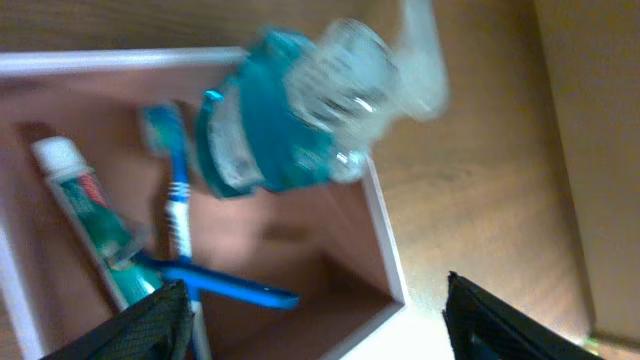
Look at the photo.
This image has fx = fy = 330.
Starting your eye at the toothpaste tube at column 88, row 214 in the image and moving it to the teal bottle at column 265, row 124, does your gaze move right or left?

right

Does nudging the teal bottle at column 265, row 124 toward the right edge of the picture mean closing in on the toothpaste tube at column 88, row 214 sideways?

no

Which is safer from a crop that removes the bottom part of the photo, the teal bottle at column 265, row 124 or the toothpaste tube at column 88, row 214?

the teal bottle

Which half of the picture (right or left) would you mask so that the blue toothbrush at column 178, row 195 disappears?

left

